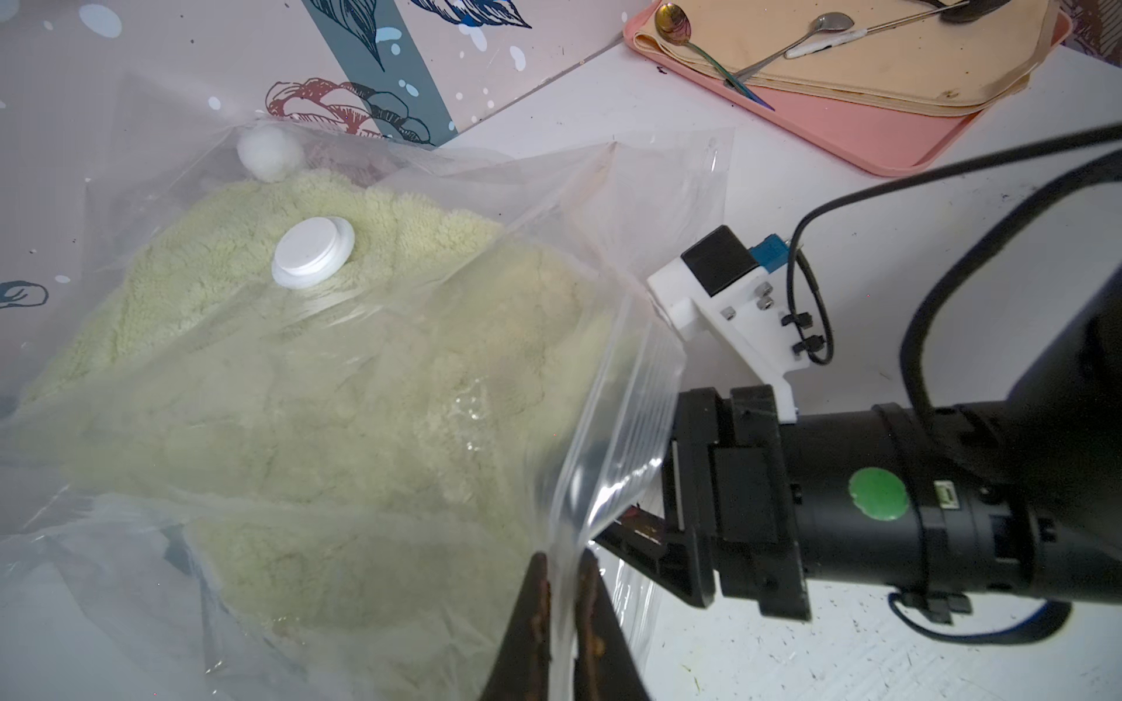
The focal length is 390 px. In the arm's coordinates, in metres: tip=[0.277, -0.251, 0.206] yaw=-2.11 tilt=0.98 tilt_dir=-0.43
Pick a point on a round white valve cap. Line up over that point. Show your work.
Round white valve cap: at (317, 244)
Spot straight below the gripper: (606, 569)
Offset right in the picture ≈ -0.151 m
Offset up in the picture ≈ 0.158 m
Picture right, in the arm's axes = (cos(yaw), sin(yaw)) = (cos(-2.11), sin(-2.11)) = (-0.513, -0.858)
Picture up, in the arm's axes = (-sin(yaw), cos(yaw)) = (0.858, -0.513)
Move = offset right × picture right + offset up × picture up = -0.151 × (-0.513, -0.858) + 0.158 × (0.858, -0.513) = (0.213, 0.049) m
New position = tip + move = (0.277, -0.251) + (0.213, 0.049) = (0.490, -0.202) m
Distance to move = √(0.213² + 0.049²) = 0.219 m
Lined up before the move (within 0.02 m)? 0.219 ≥ 0.02, so no
